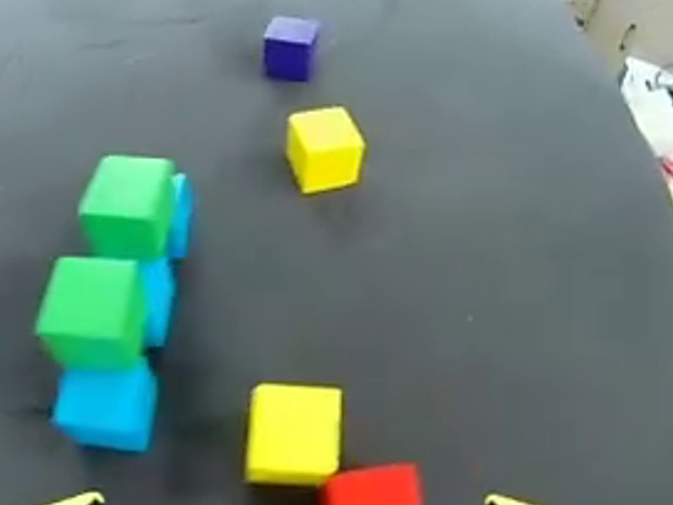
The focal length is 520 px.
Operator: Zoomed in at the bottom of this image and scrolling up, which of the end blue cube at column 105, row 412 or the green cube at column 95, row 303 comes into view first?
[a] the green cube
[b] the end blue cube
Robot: [b]
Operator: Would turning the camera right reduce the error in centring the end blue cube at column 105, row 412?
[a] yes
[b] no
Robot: [b]
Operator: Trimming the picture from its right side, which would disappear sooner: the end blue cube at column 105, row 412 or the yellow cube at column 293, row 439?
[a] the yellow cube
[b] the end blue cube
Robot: [a]
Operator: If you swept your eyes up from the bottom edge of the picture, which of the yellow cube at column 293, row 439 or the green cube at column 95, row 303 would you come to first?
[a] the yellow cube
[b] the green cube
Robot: [a]
